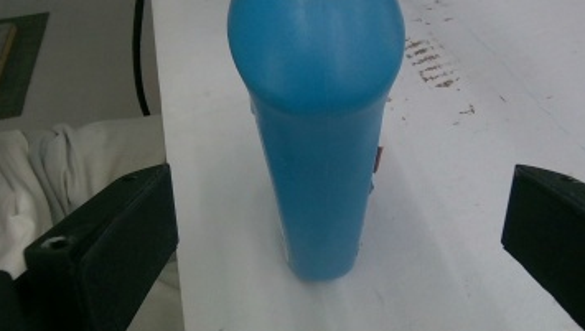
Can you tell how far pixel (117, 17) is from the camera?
~1.487 m
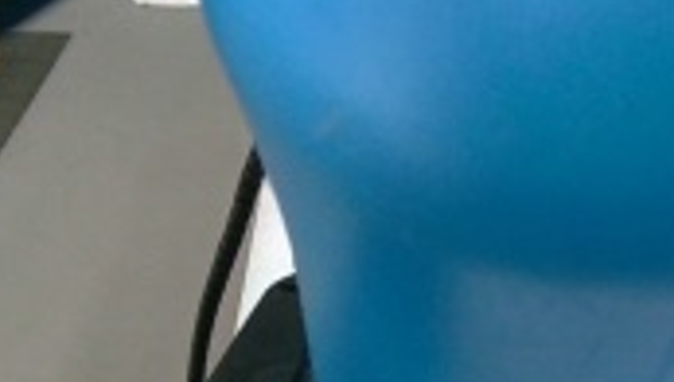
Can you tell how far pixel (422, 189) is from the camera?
~0.045 m
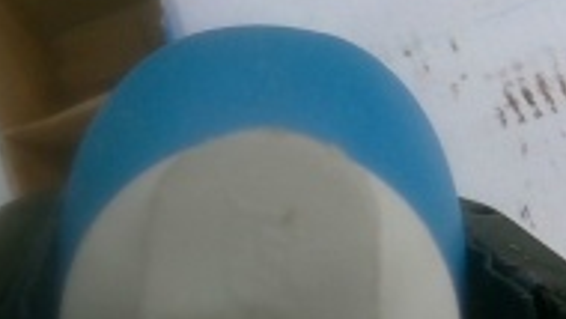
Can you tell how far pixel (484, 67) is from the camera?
~0.480 m
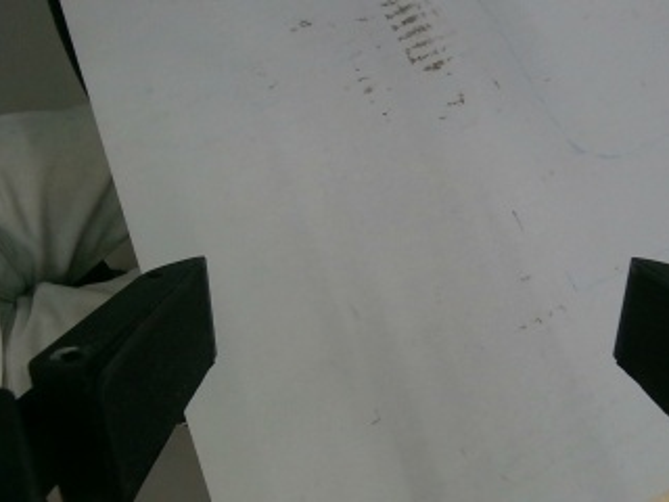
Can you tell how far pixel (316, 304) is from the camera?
~0.282 m
